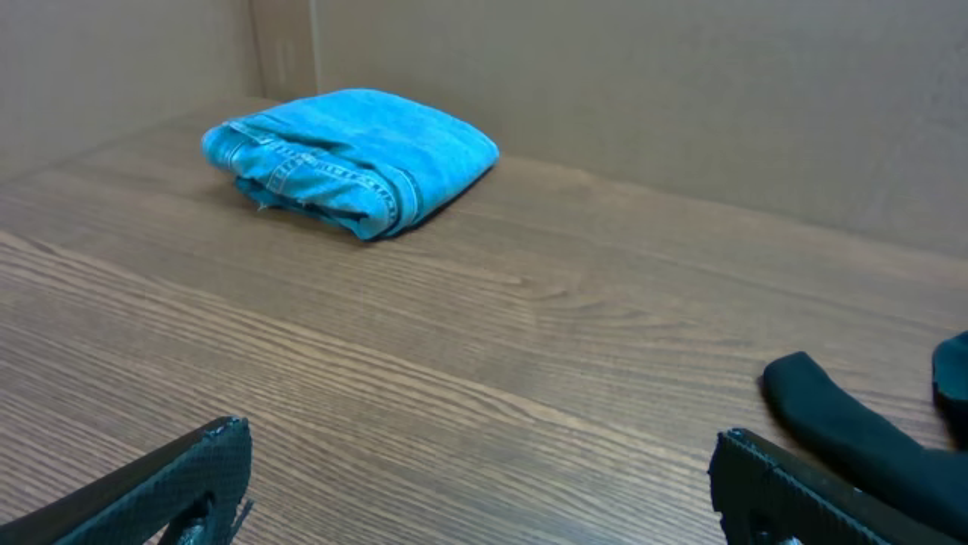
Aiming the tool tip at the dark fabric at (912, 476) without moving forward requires 23 centimeters right and 15 centimeters down.
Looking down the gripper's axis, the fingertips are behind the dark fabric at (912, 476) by 12 centimeters.
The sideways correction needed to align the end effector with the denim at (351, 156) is 12 centimeters left.
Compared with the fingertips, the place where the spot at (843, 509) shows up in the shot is lower.
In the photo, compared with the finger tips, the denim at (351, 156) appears higher.
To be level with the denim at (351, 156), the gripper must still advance 36 centimeters.
